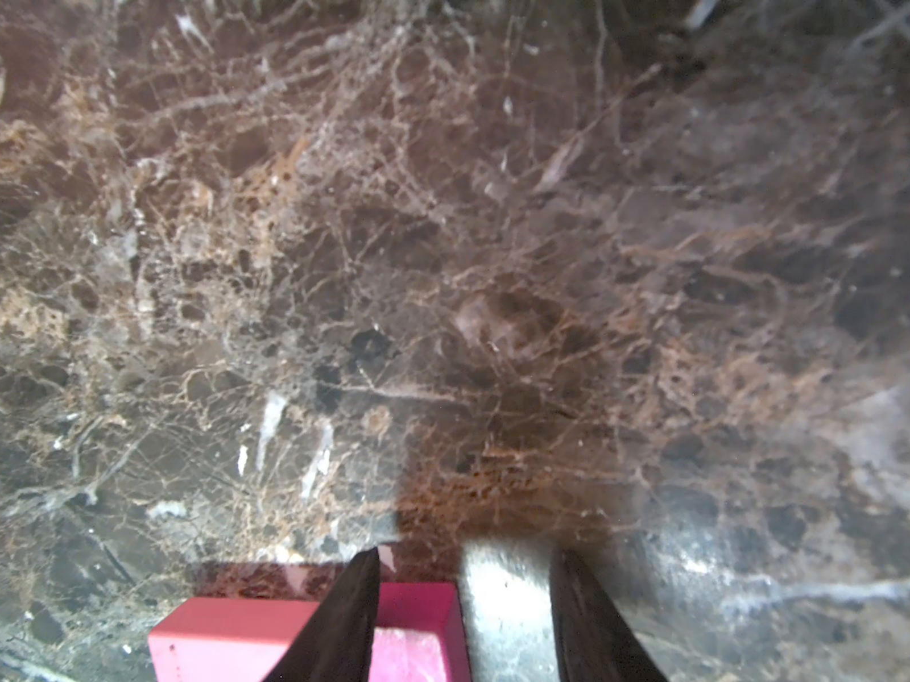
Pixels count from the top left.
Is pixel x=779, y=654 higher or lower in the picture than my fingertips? Lower.
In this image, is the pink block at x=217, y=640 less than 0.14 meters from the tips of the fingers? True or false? True.
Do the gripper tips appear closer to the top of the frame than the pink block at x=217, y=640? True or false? True.
